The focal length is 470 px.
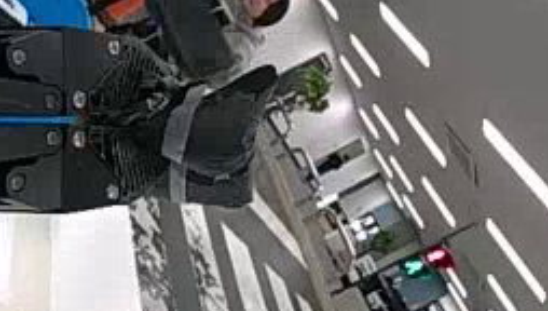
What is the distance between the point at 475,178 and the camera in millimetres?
5964

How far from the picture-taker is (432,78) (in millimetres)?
5636

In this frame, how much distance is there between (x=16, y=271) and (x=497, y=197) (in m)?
5.929

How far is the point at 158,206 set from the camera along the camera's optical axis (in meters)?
2.983

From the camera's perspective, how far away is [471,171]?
19.426ft

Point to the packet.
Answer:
[225,137]

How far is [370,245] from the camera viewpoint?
9276 millimetres

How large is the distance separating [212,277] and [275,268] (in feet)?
6.375

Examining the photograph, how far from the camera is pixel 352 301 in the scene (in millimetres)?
6987

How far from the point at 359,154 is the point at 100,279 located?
893.7 cm

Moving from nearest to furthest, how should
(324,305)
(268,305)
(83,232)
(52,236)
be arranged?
(52,236) < (83,232) < (268,305) < (324,305)

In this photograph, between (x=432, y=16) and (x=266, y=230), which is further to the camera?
(x=266, y=230)

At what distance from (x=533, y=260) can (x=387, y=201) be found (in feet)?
13.478

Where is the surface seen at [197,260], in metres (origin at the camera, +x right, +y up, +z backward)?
(-0.480, -0.665, -3.128)

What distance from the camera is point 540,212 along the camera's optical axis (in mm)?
4549

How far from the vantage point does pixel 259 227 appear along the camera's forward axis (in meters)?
5.403

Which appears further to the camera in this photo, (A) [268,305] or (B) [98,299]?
(A) [268,305]

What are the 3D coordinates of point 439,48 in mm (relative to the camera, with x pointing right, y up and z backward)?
(1833, 1184, -4974)
